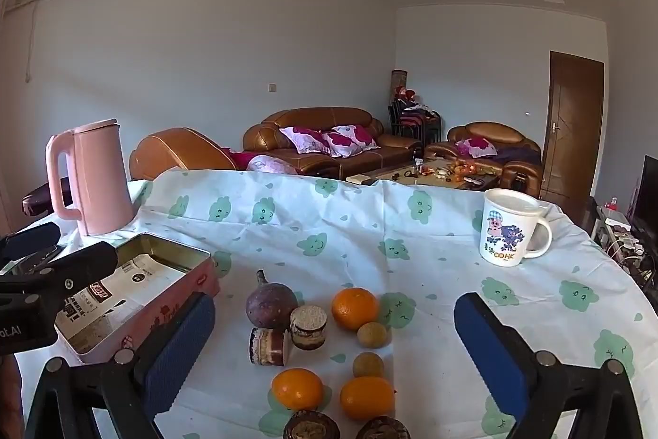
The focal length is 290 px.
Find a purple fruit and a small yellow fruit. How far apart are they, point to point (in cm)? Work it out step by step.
Purple fruit: at (271, 304), depth ≈ 25.2 cm
Small yellow fruit: at (373, 334), depth ≈ 24.9 cm
Gap across the image ≈ 9.8 cm
Depth gap = 25.2 - 24.9 = 0.3 cm
Total distance = √(gap across the image² + depth gap²) = √(9.8² + 0.3²) = 9.8 cm
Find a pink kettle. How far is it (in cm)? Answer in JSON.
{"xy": [99, 193], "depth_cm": 42.5}
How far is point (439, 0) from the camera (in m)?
3.462
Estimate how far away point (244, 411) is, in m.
0.180
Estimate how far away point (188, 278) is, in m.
0.274
